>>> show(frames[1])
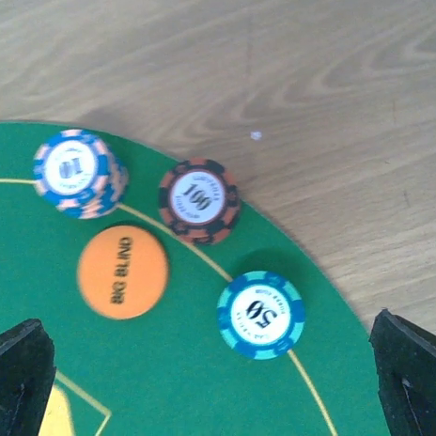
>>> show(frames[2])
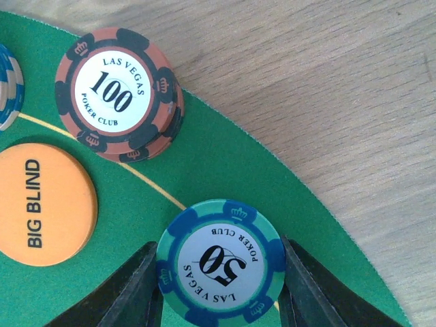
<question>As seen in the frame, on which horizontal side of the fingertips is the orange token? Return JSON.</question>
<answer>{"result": "left"}</answer>
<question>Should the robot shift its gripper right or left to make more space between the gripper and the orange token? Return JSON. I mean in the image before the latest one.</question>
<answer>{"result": "right"}</answer>
